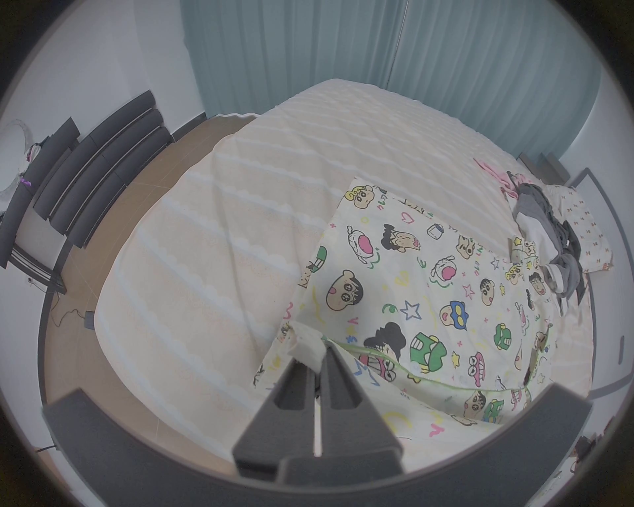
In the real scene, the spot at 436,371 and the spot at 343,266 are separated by 16.7 centimetres, point to point.
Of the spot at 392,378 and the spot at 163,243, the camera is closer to the spot at 392,378.
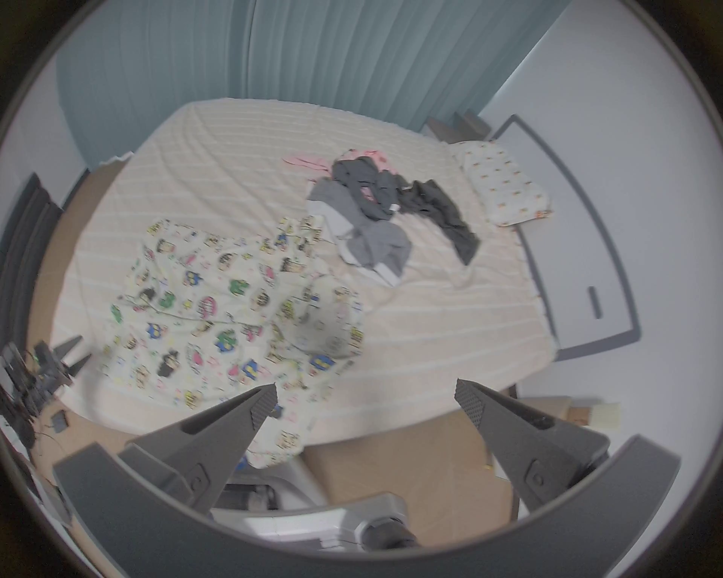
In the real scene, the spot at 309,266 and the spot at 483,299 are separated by 59.3 centimetres, point to point.
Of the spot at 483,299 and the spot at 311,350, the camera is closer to the spot at 311,350.
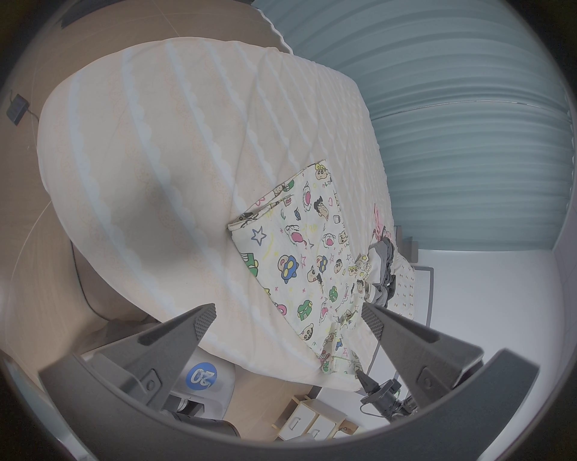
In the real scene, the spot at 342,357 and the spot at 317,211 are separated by 44.2 centimetres, point to point.
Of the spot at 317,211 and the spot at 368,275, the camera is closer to the spot at 317,211.
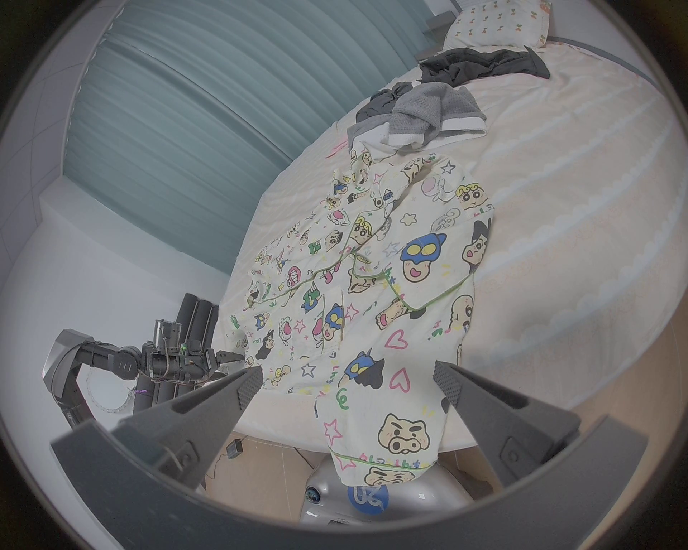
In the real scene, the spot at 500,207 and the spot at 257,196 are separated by 185.4 centimetres, point to point.
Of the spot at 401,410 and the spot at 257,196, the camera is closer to the spot at 401,410.
